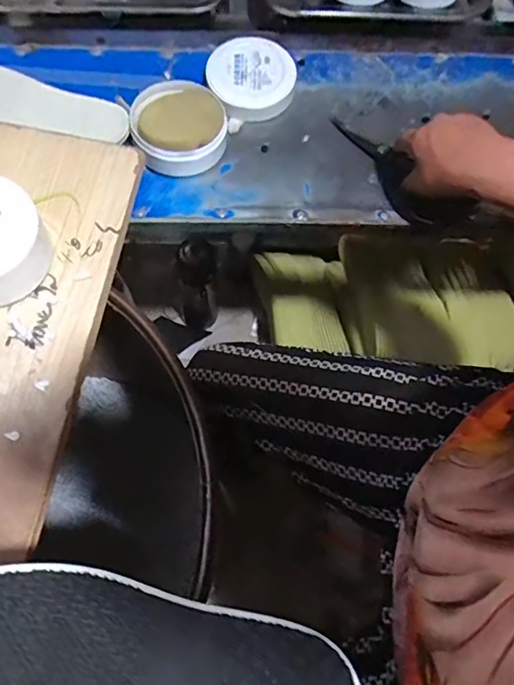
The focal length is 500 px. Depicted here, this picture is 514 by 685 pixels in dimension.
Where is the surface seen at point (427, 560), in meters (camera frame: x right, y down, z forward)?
(0.097, 0.125, 0.280)

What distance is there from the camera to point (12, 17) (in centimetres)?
63.5

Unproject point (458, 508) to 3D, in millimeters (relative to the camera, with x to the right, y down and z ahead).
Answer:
(111, 91, 272)

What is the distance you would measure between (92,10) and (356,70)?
32.8cm

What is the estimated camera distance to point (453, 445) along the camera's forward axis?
0.305 meters

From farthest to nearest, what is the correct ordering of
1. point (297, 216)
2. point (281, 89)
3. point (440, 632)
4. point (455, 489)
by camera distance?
1. point (281, 89)
2. point (297, 216)
3. point (455, 489)
4. point (440, 632)

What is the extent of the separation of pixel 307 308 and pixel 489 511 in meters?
0.733

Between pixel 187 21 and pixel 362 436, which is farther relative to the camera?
pixel 187 21

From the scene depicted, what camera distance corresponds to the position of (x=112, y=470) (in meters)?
0.837

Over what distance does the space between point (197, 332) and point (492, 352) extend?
58.2 cm

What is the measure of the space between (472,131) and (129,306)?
1.157 ft

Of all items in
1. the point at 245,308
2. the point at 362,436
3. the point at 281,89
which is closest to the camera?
the point at 362,436

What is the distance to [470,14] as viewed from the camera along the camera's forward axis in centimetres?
60.1

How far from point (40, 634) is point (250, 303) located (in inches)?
38.73

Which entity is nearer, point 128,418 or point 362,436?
point 362,436

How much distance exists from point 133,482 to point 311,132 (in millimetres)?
605

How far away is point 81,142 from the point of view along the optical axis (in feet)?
1.659

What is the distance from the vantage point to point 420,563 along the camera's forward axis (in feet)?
0.933

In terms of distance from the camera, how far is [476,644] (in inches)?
9.11

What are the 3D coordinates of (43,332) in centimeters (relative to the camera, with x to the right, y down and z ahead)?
(-18.6, -0.8, 43.1)

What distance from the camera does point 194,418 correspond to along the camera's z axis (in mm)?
434

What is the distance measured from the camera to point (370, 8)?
1.970 ft

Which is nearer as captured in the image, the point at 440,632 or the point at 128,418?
the point at 440,632
